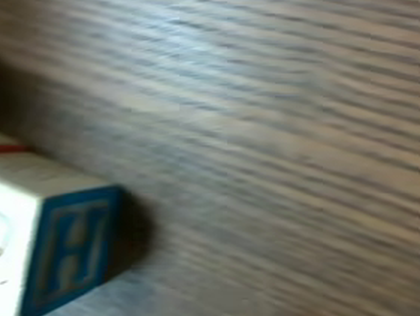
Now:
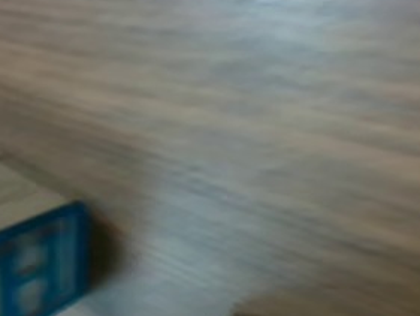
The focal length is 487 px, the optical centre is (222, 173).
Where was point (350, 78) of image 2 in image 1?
[380, 118]
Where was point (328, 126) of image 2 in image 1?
[358, 149]
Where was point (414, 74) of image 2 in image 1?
out of view
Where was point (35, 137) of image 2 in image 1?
[69, 133]
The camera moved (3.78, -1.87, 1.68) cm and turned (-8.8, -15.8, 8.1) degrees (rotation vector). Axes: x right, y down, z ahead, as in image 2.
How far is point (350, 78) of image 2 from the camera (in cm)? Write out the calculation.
Match in image 1: (380, 118)
Lens distortion: small
Without the rotation = (380, 118) rotated by (8.8, 15.8, -8.1) degrees = (539, -11)
Shift in x = 539 - 350 = 189 px
Pixels from centre = 539 - 222 = 317 px
Depth = (focal length * move right - pixels from centre * move ahead) / shift = (487 * 3.78 - 317 * 1.68) / 189 = (1840.86 - 532.56) / 189 = 1308.3 / 189 = 6.9 cm
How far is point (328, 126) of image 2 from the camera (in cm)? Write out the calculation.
Match in image 1: (358, 149)
Lens distortion: small
Without the rotation = (358, 149) rotated by (8.8, 15.8, -8.1) degrees = (513, 32)
Shift in x = 513 - 328 = 185 px
Pixels from centre = 513 - 222 = 291 px
Depth = (focal length * move right - pixels from centre * move ahead) / shift = (487 * 3.78 - 291 * 1.68) / 185 = (1840.86 - 488.88) / 185 = 1351.98 / 185 = 7.3 cm
